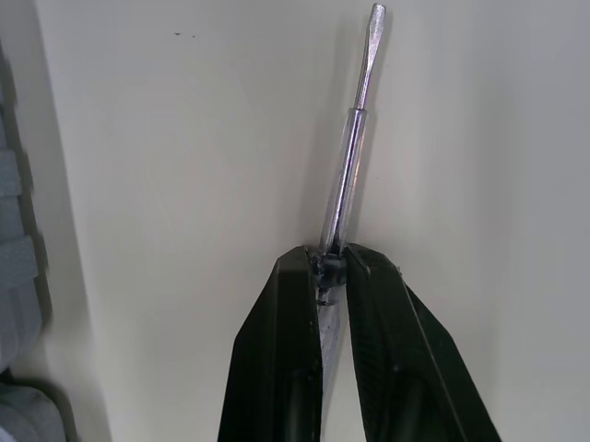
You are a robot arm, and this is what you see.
In this picture, how far from the camera is the spot at (x=506, y=177)? No need to be exact. -> 9 centimetres.
Please estimate how far the spot at (x=506, y=177) lies from the spot at (x=176, y=189). No need to be exact. -> 9 centimetres.
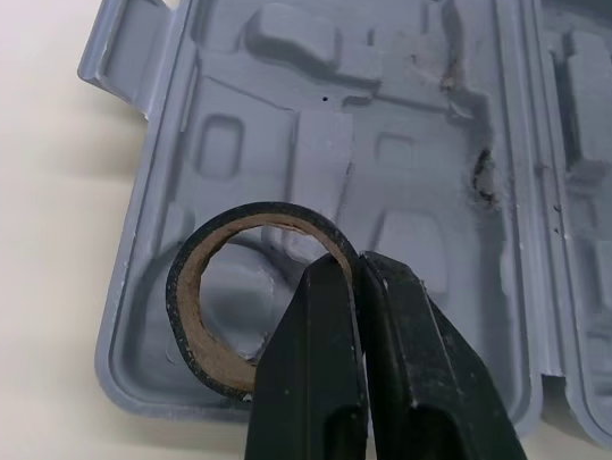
In this picture, how far from the camera is the black tape roll near (x=187, y=326)? No need to be exact. -> 9 centimetres.
Please estimate how far the spot at (x=215, y=99) lies from the black tape roll near (x=187, y=326). No need to be exact. -> 9 centimetres.
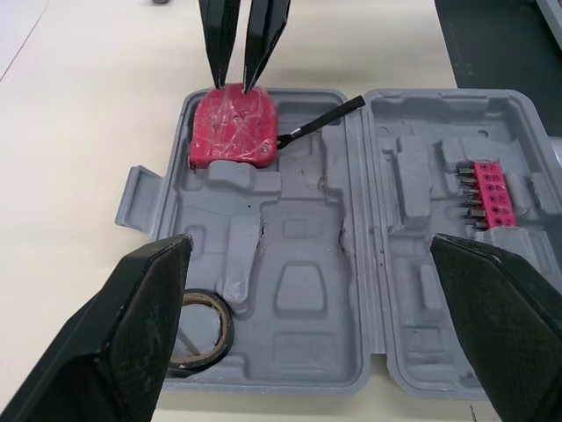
In this picture, how far from the camera is the red tape measure near (x=233, y=127)? No need to be exact. -> 24 centimetres.
Please estimate how far the spot at (x=269, y=258) lies from the red tape measure near (x=233, y=127). No need to be exact. -> 9 centimetres.
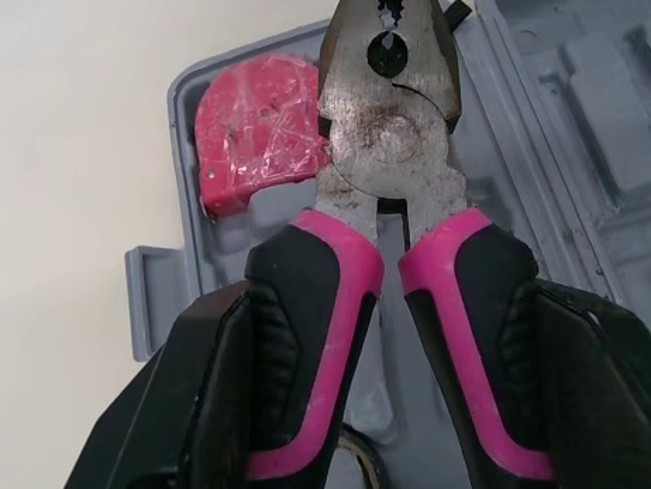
In this picture, how far from the camera is the spot at (x=190, y=348)? No need to be exact. -> 7 centimetres.
Please estimate how far the black tape roll near (x=368, y=481) lies from the pink-handled pliers near (x=391, y=128). No need to be exact. -> 12 centimetres.
